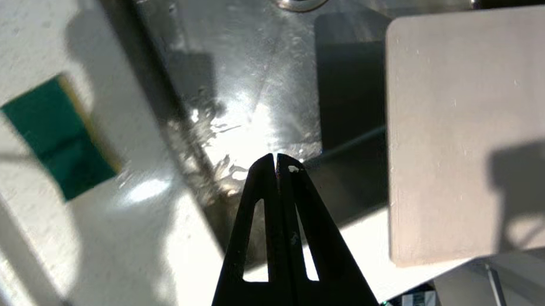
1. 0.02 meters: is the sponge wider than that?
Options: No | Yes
Yes
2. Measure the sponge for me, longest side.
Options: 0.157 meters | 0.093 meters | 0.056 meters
0.093 meters
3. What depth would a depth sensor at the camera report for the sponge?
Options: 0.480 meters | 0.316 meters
0.316 meters
